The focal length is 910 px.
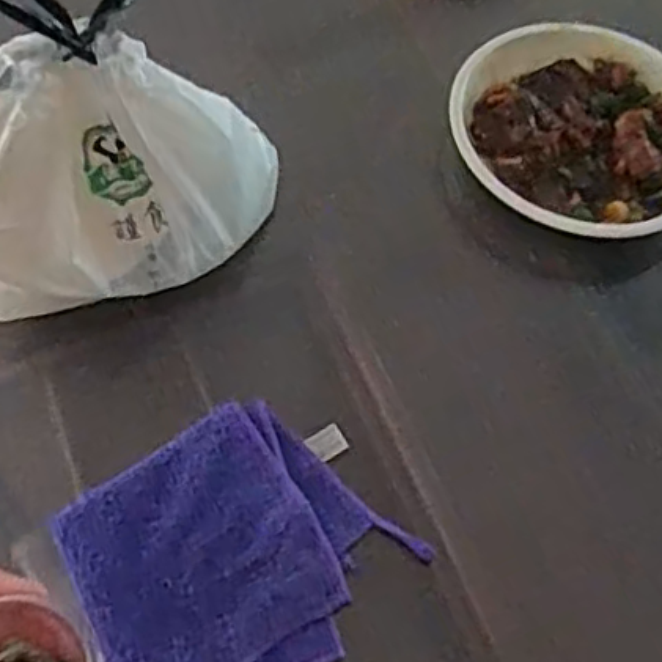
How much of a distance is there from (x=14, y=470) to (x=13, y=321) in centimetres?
13.2

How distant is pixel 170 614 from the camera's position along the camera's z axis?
1.908 feet

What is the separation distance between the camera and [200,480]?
61.7cm

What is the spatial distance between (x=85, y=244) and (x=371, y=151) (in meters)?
0.26

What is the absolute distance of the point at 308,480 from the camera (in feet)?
2.06

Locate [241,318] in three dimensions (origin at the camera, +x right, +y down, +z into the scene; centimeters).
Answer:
(-7.5, -1.2, 75.6)

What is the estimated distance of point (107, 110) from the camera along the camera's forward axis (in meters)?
0.57

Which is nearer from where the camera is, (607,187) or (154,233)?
(154,233)

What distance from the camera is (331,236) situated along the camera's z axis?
2.506 feet

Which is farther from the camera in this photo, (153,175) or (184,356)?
(184,356)

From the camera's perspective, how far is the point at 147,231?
2.085ft

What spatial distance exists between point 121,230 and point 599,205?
0.38m

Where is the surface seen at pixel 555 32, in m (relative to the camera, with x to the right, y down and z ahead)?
(0.196, -0.260, 0.776)

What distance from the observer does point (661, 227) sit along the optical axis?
70.4cm

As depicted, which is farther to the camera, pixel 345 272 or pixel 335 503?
pixel 345 272

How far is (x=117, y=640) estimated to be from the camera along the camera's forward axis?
57.0cm

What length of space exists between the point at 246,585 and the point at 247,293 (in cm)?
24.8

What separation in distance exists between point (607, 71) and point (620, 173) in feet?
0.38

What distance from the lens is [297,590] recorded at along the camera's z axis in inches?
23.41

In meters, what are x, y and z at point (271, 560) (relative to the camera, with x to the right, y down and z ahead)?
(-0.039, 0.143, 0.601)

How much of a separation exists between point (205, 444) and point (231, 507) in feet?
0.15
